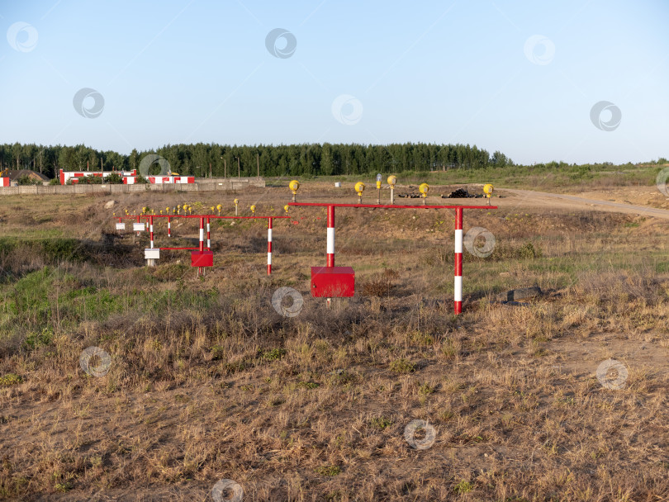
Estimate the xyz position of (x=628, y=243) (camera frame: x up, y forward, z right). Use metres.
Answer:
(0.26, 21.23, 10.84)

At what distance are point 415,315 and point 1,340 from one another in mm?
4750

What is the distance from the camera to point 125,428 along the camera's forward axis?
13.9 ft

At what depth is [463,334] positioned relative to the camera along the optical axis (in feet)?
22.2

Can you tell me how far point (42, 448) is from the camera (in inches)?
148

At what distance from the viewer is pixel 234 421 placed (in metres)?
4.28

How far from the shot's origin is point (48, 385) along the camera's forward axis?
5.16m

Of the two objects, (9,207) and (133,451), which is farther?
(9,207)

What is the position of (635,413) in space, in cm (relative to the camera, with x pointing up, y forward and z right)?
(-124, 441, 230)

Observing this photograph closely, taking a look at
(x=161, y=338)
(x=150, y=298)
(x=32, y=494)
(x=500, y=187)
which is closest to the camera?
(x=32, y=494)

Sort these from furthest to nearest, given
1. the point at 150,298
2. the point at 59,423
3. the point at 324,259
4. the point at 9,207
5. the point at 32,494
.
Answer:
the point at 9,207 → the point at 324,259 → the point at 150,298 → the point at 59,423 → the point at 32,494

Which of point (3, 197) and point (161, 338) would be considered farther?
point (3, 197)

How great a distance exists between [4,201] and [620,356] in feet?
190

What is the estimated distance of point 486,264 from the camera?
51.0 feet

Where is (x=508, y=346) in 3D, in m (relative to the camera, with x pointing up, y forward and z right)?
(-1.07, 6.44, 1.94)

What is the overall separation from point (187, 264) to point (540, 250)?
11.4 metres

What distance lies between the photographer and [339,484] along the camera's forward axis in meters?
3.38

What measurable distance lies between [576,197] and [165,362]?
139 feet

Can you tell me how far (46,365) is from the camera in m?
5.61

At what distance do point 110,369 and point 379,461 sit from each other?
9.78ft

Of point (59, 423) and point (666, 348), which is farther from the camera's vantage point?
point (666, 348)

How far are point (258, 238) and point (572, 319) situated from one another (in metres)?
23.5

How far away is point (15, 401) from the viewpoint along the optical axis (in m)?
4.84
